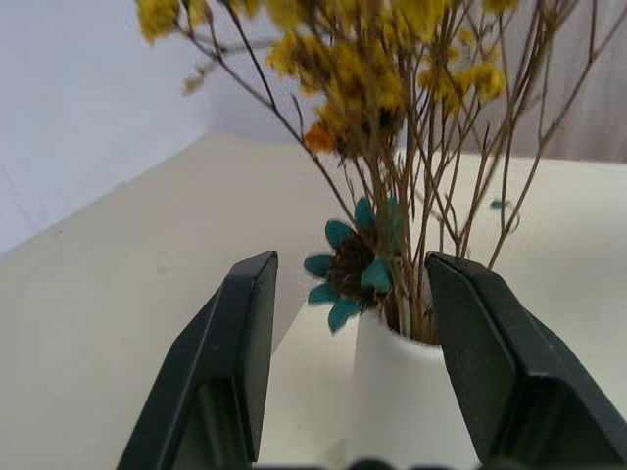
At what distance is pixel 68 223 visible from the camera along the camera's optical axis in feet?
1.756

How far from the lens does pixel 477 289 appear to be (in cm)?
7.5

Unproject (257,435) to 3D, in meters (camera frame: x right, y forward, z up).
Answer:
(-0.010, 0.070, -0.036)

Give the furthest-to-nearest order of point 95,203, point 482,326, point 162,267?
point 95,203 > point 162,267 > point 482,326

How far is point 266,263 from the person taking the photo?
8.8cm

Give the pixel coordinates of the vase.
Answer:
[411, 411]

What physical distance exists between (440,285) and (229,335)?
0.053m

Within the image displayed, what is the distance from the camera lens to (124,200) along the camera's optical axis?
581 millimetres

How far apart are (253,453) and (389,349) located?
0.240 feet

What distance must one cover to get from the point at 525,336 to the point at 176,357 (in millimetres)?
59

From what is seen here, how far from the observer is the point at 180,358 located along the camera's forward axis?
0.211 feet

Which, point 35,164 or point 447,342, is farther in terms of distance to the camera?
point 35,164

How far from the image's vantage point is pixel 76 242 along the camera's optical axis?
492 millimetres

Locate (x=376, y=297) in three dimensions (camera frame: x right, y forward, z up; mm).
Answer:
(22, 137, -21)

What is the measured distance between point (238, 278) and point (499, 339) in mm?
49

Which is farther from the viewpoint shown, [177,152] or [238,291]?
[177,152]

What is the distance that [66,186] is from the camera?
54.0cm

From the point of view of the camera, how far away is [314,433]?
0.257 meters
